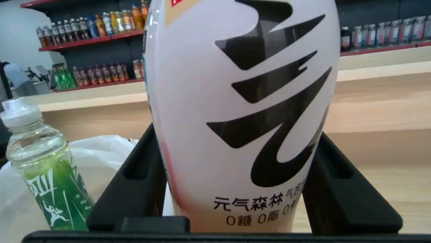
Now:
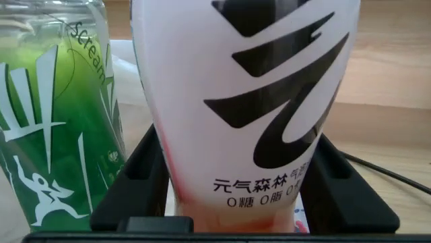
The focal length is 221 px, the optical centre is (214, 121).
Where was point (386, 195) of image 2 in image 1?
hidden
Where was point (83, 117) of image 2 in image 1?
[63, 184]
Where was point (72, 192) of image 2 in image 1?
[62, 211]
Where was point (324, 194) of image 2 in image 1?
on the gripper
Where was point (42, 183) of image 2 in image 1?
[52, 208]
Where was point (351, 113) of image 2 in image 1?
hidden
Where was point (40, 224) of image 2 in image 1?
[53, 225]
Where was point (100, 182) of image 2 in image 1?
[73, 206]
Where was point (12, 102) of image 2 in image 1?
[41, 184]
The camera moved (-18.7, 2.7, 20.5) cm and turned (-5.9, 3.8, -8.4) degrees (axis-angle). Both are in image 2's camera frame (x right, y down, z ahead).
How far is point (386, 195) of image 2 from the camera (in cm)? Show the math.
In image 1: hidden, so can't triangulate
Depth by eye ≈ 20.3 cm
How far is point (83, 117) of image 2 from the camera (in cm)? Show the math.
In image 1: (63, 184)
Lens distortion: small
With the camera's turn undone = (63, 184) rotated by (5.9, -3.8, 8.4) degrees = (37, 138)
Parallax in x = 37 - 83 = -46 px
Pixels from centre = 37 - 214 = -177 px
Depth = (focal length * move right - pixels from centre * move ahead) / parallax = (221 * (-18.7) - (-177) * 20.5) / (-46) = (-4132.7 - (-3628.5)) / (-46) = -504.2 / (-46) = 11.0 cm
